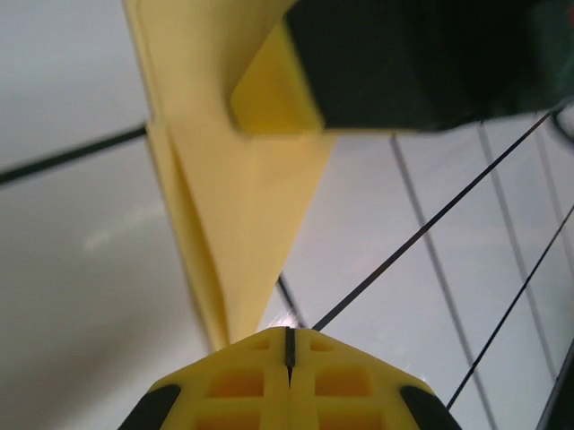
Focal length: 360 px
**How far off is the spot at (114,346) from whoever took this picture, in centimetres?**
It's about 10.7 centimetres away.

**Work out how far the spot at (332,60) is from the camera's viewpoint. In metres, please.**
0.104 metres or so.

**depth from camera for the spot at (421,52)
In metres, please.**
Estimated at 0.102 metres.

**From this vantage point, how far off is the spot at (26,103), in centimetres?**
9.8 centimetres from the camera.

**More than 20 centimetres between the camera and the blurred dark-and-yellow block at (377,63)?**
no

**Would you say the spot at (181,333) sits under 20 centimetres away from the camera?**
yes

